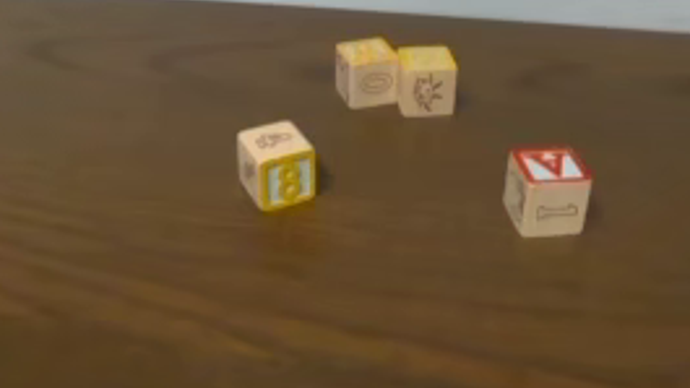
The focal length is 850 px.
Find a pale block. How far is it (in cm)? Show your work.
Location: (368, 61)
Edges: (363, 39), (372, 106)
Span in the image = sqrt((372 - 363)^2 + (106 - 39)^2) = 68 px
True span ≈ 3.9 cm
Depth = focal length * true span / span in the image = 850 * 3.9 / 68 = 48.8 cm
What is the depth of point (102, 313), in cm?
35.5
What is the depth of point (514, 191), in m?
0.389
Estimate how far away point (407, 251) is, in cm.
38.2
